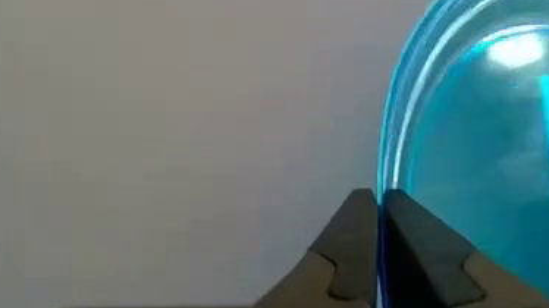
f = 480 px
Q1. What is the distance between the camera and the spot at [190, 167]?
A1. ~12.6 centimetres.

Q2. What distance is there between the spot at [482, 38] and the spot at [190, 167]?
A2. ~8.7 centimetres.

Q3. What is the depth value of the spot at [482, 38]?
A3. ~12.7 centimetres.

